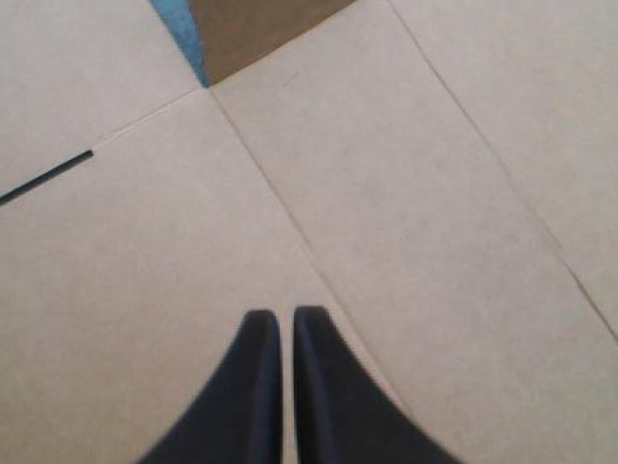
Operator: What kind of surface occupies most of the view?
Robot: A flat, creased, pale beige cardboard-like surface
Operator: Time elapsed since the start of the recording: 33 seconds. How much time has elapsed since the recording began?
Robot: 33 seconds
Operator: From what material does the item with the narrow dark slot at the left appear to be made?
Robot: It appears to be made of cardboard.
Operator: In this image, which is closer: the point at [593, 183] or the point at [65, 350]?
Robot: the point at [65, 350]
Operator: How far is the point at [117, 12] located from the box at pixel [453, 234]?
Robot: 197 mm
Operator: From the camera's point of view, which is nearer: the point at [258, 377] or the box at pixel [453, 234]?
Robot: the point at [258, 377]
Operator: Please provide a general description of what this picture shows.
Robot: The picture shows two dark gripper fingers above a pale beige, creased, cardboard-like surface, with a partly visible brown and blue object at the top edge.
